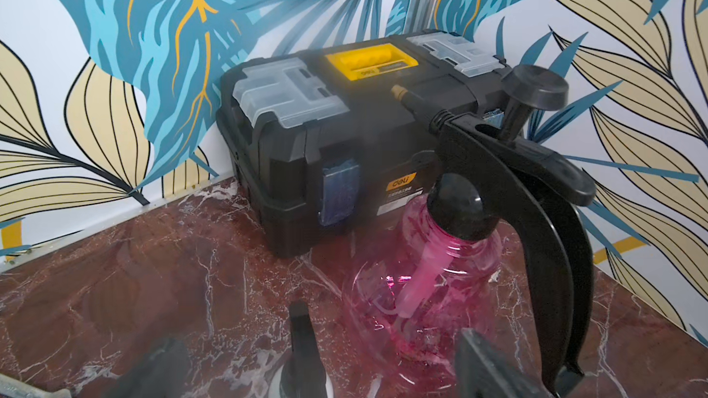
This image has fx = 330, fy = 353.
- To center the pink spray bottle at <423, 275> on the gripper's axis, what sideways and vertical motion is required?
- right 3.4 inches; down 4.4 inches
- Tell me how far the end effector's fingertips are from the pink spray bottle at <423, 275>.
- 7.8 inches
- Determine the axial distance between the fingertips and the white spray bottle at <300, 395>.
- 1.5 inches
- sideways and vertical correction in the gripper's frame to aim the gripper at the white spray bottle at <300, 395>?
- left 0.4 inches; down 3.6 inches
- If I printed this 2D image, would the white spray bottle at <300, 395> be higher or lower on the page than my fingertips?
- lower
